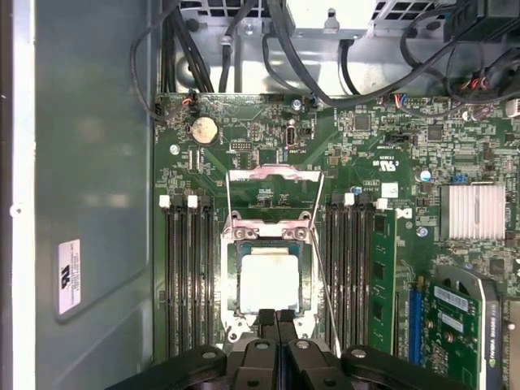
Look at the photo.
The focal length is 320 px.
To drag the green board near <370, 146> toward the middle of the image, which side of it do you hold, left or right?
left
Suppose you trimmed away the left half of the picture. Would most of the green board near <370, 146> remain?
yes
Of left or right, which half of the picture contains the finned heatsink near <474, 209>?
right
